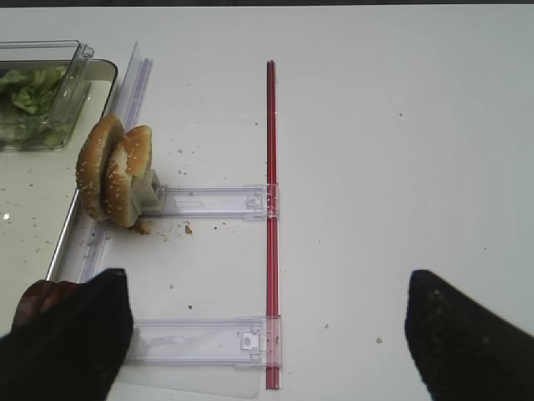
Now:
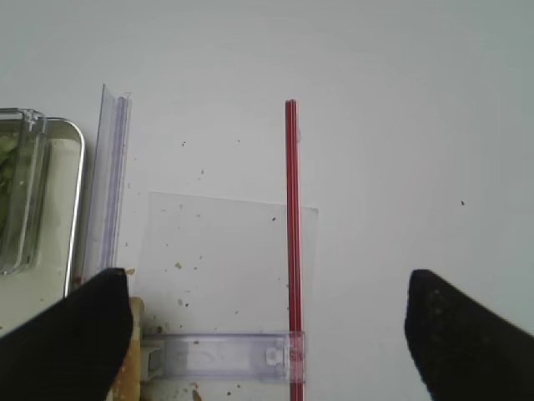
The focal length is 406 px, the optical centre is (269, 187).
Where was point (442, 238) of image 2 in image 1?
[386, 134]
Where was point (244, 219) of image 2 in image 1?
[233, 124]
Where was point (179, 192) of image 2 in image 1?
[184, 109]
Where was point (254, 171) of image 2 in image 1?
[242, 98]
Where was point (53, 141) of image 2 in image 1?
[92, 81]
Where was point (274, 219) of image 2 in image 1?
[256, 123]
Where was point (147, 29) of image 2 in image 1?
[169, 28]
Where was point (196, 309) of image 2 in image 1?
[192, 176]
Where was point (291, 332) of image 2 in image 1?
[268, 189]
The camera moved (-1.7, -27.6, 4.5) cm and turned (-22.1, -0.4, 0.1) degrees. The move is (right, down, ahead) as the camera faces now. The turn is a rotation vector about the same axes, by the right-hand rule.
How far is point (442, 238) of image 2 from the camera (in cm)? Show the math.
Match in image 1: (386, 134)
Lens distortion: small
Corrected for the turn = (386, 134) rotated by (22.1, 0.4, -0.1) degrees = (405, -44)
Parallax in y = -44 - 238 = -282 px
Pixels from centre = -44 - 187 = -231 px
Depth = (focal length * move down - pixels from centre * move ahead) / parallax = (406 * (-27.6) - (-231) * 4.5) / (-282) = (-11205.6 - (-1039.5)) / (-282) = -10166.1 / (-282) = 36.1 cm
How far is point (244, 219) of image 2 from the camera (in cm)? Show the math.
Match in image 1: (233, 124)
Lens distortion: small
Corrected for the turn = (233, 124) rotated by (22.1, 0.4, -0.1) degrees = (230, -56)
Parallax in y = -56 - 219 = -275 px
Pixels from centre = -56 - 187 = -243 px
Depth = (focal length * move down - pixels from centre * move ahead) / parallax = (406 * (-27.6) - (-243) * 4.5) / (-275) = (-11205.6 - (-1093.5)) / (-275) = -10112.1 / (-275) = 36.8 cm
